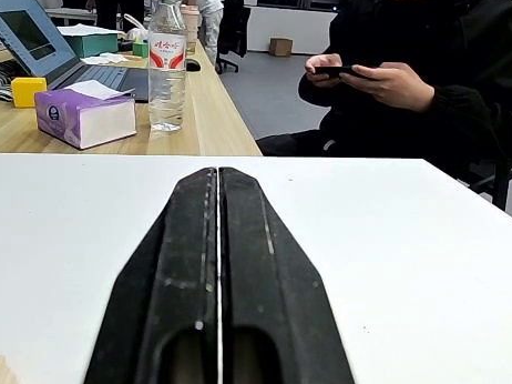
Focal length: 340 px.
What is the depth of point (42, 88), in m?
0.65
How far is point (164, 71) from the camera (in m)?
0.54
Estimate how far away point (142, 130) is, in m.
0.58
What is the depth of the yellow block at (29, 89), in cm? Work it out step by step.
Actual size ~ 5.3 cm
Edge pixels: (29, 78), (29, 107)
Apparent size = 107 - 78 = 29 px
Distance from the camera = focal length * actual size / apparent size = 340 * 5.3 / 29 = 62.1 cm
